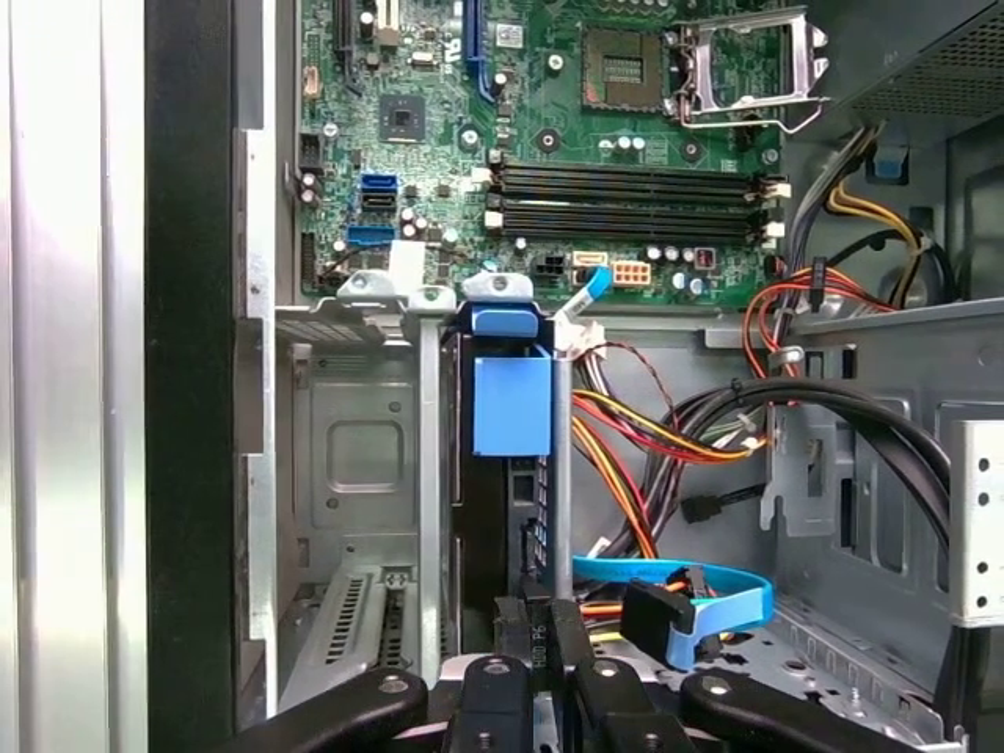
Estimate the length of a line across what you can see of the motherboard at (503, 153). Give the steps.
Real size ≈ 24.6 cm
Edges: (298, 153), (780, 153)
Apparent size = 780 - 298 = 482 px
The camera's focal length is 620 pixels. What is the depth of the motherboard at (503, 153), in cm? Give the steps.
Distance = focal length · real size / apparent size = 620 · 24.6 / 482 = 31.6 cm
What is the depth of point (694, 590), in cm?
19.8
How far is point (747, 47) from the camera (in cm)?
32.4
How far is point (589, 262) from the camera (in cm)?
30.9
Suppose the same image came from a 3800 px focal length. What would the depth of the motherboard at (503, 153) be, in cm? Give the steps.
Distance = focal length · real size / apparent size = 3800 · 24.6 / 482 = 193.9 cm
